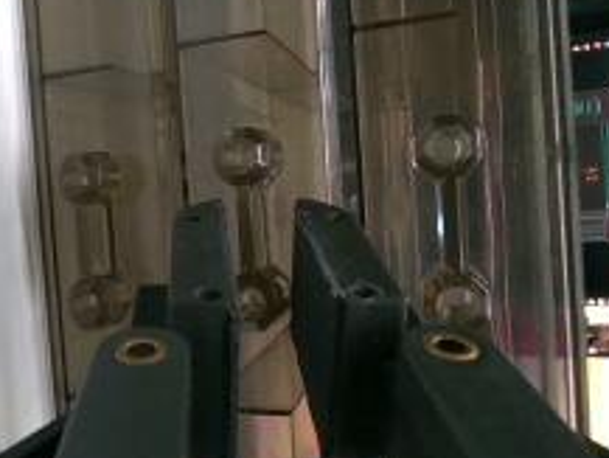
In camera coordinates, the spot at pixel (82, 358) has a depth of 126 mm.
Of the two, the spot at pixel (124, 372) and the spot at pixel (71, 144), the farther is the spot at pixel (71, 144).
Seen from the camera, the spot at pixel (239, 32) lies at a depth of 115 mm.
